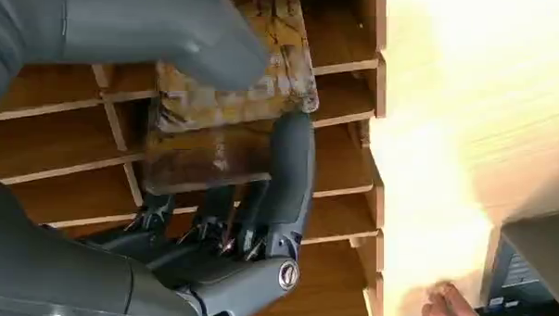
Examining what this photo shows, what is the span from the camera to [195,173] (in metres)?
0.154

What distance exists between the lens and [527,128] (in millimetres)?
305

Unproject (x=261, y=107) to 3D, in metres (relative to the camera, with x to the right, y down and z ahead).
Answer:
(-0.007, -0.019, 0.151)

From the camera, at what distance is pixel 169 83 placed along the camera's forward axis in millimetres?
147

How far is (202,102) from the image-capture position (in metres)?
0.149

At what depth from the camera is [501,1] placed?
22.5cm

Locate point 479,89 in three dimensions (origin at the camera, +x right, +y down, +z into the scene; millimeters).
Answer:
(130, -44, 271)

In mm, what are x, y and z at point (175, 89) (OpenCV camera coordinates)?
(-38, -25, 147)

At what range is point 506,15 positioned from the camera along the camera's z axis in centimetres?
23.2

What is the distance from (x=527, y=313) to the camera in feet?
1.877

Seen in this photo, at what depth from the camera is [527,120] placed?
29.8cm

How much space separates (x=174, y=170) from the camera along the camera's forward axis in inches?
6.03
